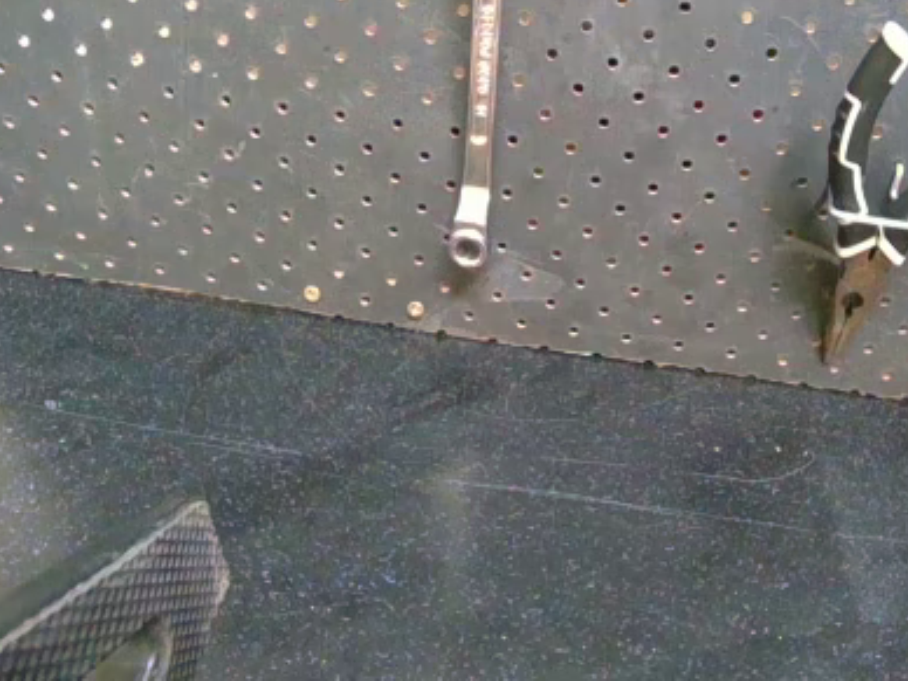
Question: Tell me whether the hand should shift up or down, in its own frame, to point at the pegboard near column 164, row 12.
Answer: up

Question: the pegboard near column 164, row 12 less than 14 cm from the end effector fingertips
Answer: no

